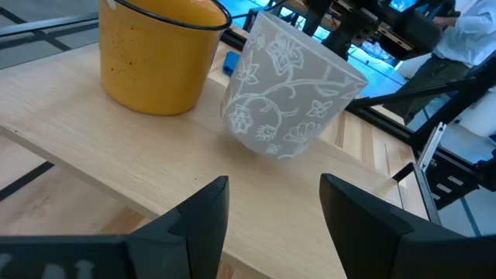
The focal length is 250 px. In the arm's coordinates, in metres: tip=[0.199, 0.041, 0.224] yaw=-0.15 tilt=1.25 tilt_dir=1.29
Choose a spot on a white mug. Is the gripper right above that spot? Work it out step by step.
White mug: pixel (285, 94)
Going straight down, the gripper lands at: (211, 272)
Offset right in the picture ~ 0.014 m
Offset up in the picture ~ 0.085 m
Picture right, in the arm's axes = (cos(yaw), sin(yaw)) = (cos(-0.15), sin(-0.15)) = (0.989, -0.149)
Picture up, in the arm's axes = (-sin(yaw), cos(yaw)) = (0.149, 0.989)
Move = offset right * picture right + offset up * picture up = 0.014 * (0.989, -0.149) + 0.085 * (0.149, 0.989) = (0.027, 0.082) m
Target = tip + move = (0.199, 0.041) + (0.027, 0.082) = (0.226, 0.123) m
Distance to move = sqrt(0.027**2 + 0.082**2) = 0.086 m
Lined up (within 0.02 m)? 0.086 >= 0.02, so no
